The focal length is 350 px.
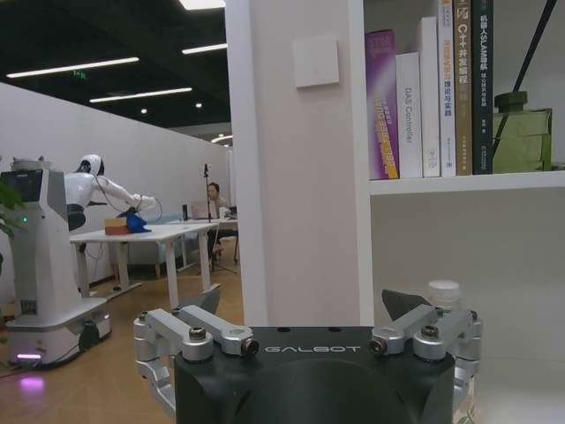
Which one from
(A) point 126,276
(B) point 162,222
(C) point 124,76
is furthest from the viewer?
(C) point 124,76

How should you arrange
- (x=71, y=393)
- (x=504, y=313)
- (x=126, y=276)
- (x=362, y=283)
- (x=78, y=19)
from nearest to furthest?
(x=362, y=283) < (x=504, y=313) < (x=71, y=393) < (x=126, y=276) < (x=78, y=19)

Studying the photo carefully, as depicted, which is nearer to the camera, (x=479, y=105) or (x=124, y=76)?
(x=479, y=105)

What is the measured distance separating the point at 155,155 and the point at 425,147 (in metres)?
5.272

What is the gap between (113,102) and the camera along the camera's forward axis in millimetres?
6827

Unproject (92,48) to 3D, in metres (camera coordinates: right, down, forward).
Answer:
(-3.251, -2.883, 5.943)

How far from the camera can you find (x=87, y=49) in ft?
19.543

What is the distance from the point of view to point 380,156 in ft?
1.607

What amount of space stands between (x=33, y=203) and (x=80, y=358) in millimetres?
1059

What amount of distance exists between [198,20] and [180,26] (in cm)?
36.8

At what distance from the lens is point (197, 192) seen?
6221mm

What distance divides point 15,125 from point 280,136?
12.304 feet

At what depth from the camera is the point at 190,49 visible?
579.9cm

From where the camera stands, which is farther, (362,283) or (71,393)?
(71,393)

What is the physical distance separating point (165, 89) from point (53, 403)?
595.3 centimetres

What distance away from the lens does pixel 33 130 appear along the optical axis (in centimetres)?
350.2

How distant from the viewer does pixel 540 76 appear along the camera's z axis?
595 mm

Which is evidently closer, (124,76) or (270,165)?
(270,165)

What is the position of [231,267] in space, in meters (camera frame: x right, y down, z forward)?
(-0.679, 0.686, 4.702)

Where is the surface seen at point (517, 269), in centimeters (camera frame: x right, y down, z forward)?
(43.1, 9.8, 63.0)

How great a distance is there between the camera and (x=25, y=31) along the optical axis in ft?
18.036

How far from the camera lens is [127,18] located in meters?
4.815

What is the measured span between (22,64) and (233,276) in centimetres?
555.2
